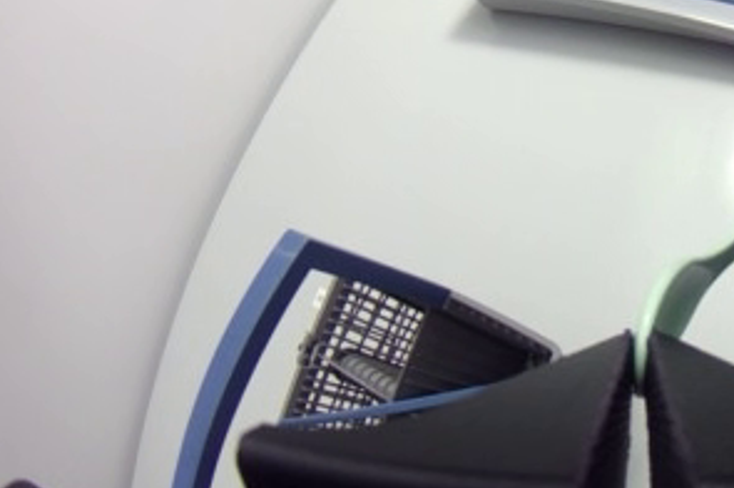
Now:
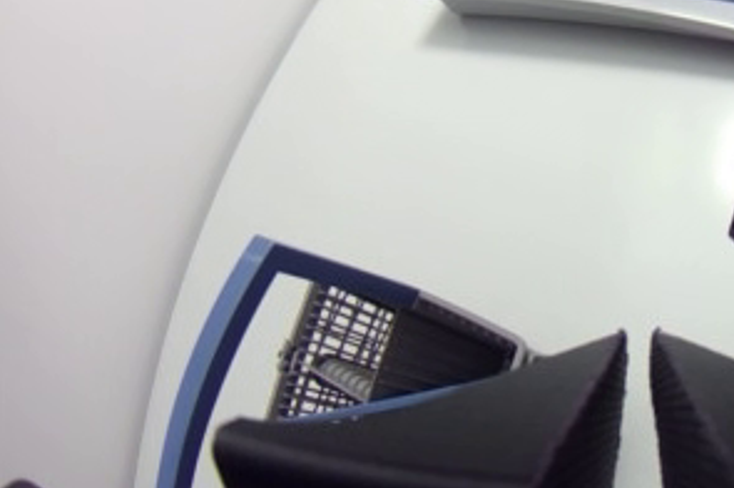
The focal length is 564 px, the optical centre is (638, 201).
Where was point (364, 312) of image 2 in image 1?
[387, 307]
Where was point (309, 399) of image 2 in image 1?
[327, 393]
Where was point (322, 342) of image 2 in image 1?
[343, 336]
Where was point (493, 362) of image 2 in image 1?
[517, 362]
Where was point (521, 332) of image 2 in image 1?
[543, 334]
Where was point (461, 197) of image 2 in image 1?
[487, 195]
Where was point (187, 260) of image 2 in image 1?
[201, 242]
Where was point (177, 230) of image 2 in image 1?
[192, 211]
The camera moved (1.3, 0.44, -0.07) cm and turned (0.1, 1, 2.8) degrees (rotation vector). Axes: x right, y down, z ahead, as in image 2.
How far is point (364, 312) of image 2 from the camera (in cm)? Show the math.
Match in image 1: (387, 307)
Lens distortion: too large to triangulate
Depth by eye ≈ 31.1 cm
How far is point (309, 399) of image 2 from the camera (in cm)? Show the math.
Match in image 1: (327, 393)
Lens distortion: too large to triangulate
Depth by eye ≈ 27.5 cm
